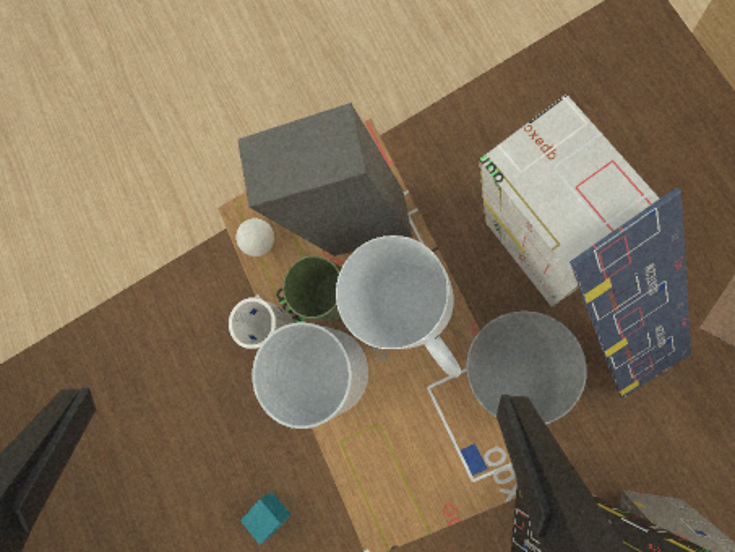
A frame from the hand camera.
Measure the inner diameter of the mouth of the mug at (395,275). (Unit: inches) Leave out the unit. 3.8
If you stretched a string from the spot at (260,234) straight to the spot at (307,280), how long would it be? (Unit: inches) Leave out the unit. 3.0
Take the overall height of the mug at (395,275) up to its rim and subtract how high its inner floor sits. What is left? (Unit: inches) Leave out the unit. 4.7
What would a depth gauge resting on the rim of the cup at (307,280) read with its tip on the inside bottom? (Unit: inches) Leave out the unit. 3.3
